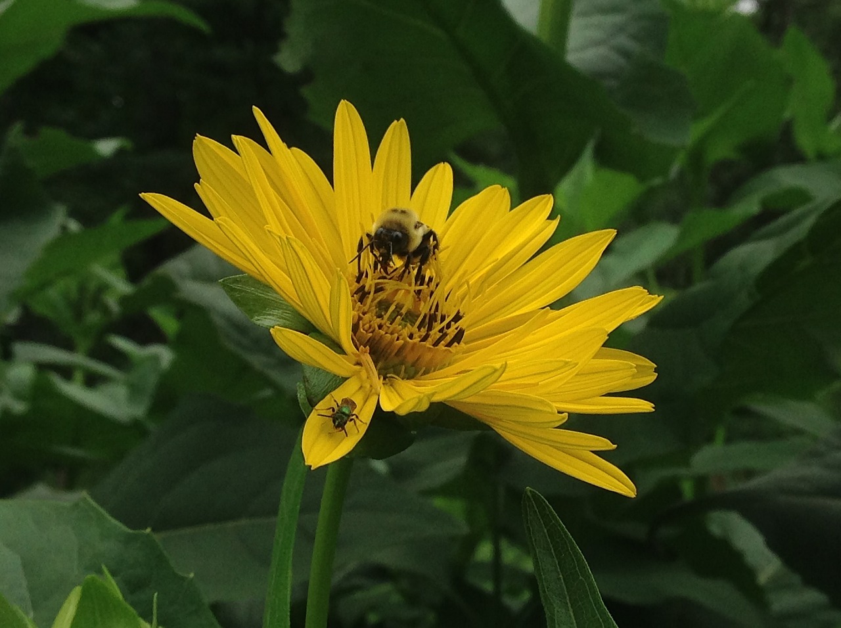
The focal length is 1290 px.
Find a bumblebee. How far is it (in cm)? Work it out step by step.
Location: (399, 240)
Edge pixels: (360, 238), (437, 243)
Span in the image = sqrt((437 - 360)**2 + (243 - 238)**2) = 77 px
Actual span ~ 1.2 cm
Depth = focal length * actual span / span in the image = 1290 * 1.2 / 77 = 20.1 cm
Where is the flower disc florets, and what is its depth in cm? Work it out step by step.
Location: (405, 318)
Edge pixels: (363, 255), (441, 366)
Span in the image = sqrt((441 - 363)**2 + (366 - 255)**2) = 136 px
Actual span ~ 2.0 cm
Depth = focal length * actual span / span in the image = 1290 * 2.0 / 136 = 19.0 cm
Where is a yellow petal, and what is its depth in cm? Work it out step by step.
Location: (303, 191)
Edge pixels: (254, 107), (345, 263)
Span in the image = sqrt((345 - 254)**2 + (263 - 107)**2) = 181 px
Actual span ~ 2.6 cm
Depth = focal length * actual span / span in the image = 1290 * 2.6 / 181 = 18.5 cm
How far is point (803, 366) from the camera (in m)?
0.252
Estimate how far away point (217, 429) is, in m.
0.229
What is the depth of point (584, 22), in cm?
26.8
